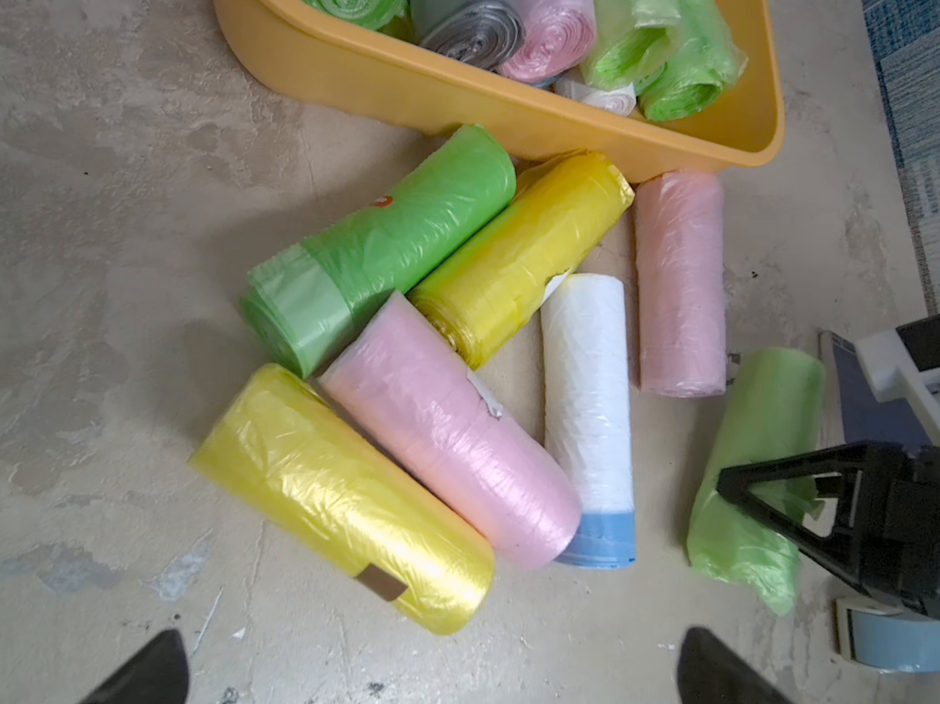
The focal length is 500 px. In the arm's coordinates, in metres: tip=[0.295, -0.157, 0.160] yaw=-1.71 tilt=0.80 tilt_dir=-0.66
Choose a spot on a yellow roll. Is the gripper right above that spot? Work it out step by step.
Yellow roll: pixel (282, 454)
Spot straight below the gripper: (287, 552)
Gap right in the image ≈ -0.011 m
Gap up in the image ≈ 0.039 m
Image right, in the arm's axes = (cos(yaw), sin(yaw)) = (cos(-1.71), sin(-1.71)) = (-0.139, -0.990)
Image up, in the arm's axes = (-sin(yaw), cos(yaw)) = (0.990, -0.139)
Move = gap right × image right + gap up × image up = -0.011 × (-0.139, -0.990) + 0.039 × (0.990, -0.139) = (0.040, 0.005) m
Target = tip + move = (0.295, -0.157) + (0.040, 0.005) = (0.335, -0.152) m
Distance to move = √(0.040² + 0.005²) = 0.040 m
Lined up (within 0.02 m)? 0.040 ≥ 0.02, so no
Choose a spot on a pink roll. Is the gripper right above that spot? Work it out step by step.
Pink roll: pixel (402, 382)
Spot straight below the gripper: (287, 552)
Gap right in the image ≈ 0.033 m
Gap up in the image ≈ 0.066 m
Image right, in the arm's axes = (cos(yaw), sin(yaw)) = (cos(-1.71), sin(-1.71)) = (-0.139, -0.990)
Image up, in the arm's axes = (-sin(yaw), cos(yaw)) = (0.990, -0.139)
Move = gap right × image right + gap up × image up = 0.033 × (-0.139, -0.990) + 0.066 × (0.990, -0.139) = (0.061, -0.042) m
Target = tip + move = (0.295, -0.157) + (0.061, -0.042) = (0.356, -0.199) m
Distance to move = √(0.061² + (-0.042)²) = 0.074 m
Lined up (within 0.02 m)? 0.074 ≥ 0.02, so no
